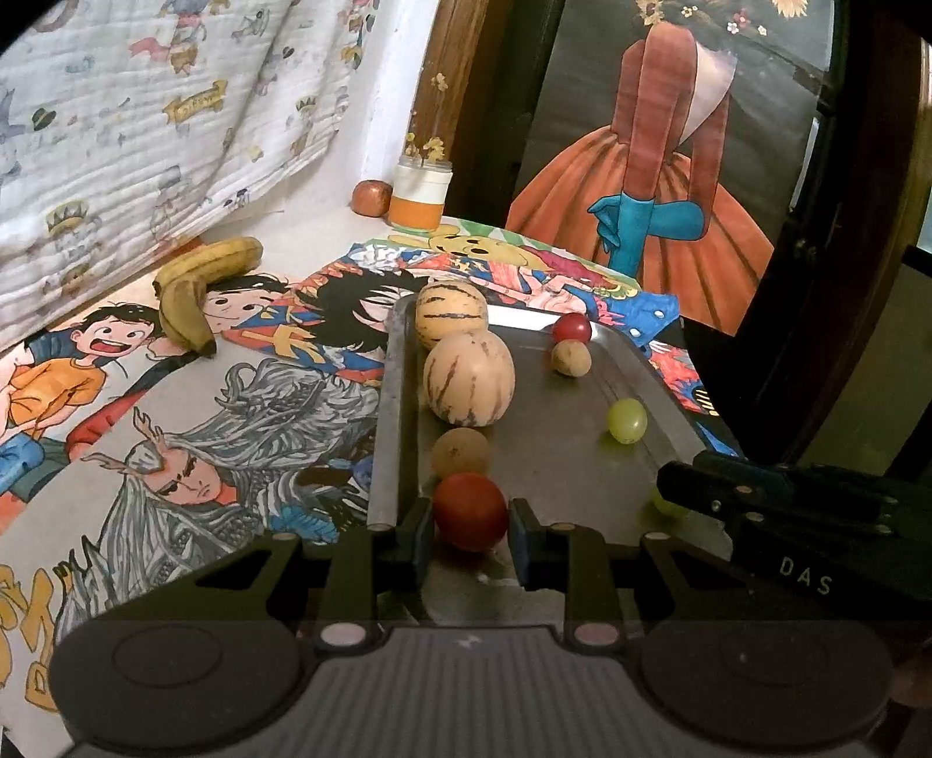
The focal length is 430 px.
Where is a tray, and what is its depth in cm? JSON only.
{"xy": [554, 453], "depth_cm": 23.6}
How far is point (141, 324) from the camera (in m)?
0.244
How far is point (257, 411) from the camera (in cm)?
20.2
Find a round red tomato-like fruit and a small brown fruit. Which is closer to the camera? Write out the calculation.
Round red tomato-like fruit: at (470, 511), depth ≈ 14.9 cm
Small brown fruit: at (571, 359), depth ≈ 30.0 cm
Compare the depths: 14.9 < 30.0
Closer: round red tomato-like fruit
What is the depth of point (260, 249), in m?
0.356
